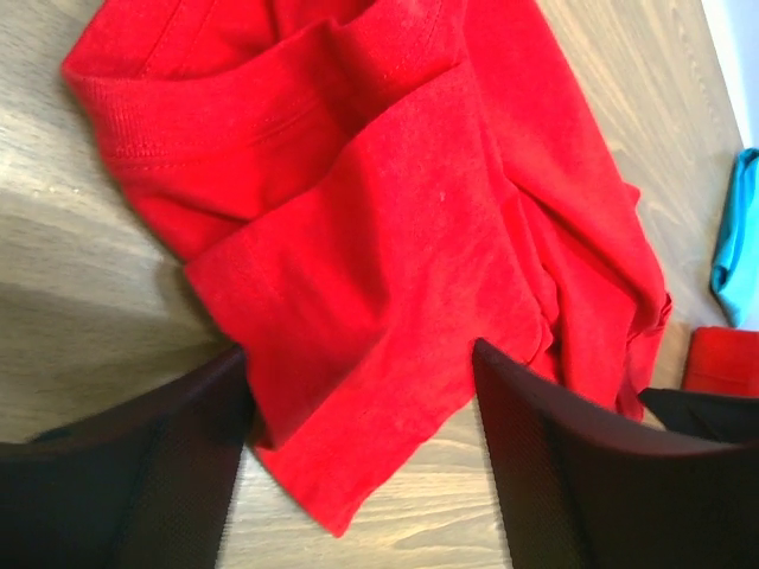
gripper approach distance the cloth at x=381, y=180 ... 3.6 centimetres
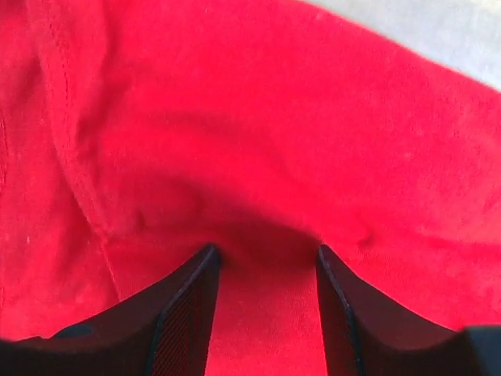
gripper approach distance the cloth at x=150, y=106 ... 2.7 centimetres
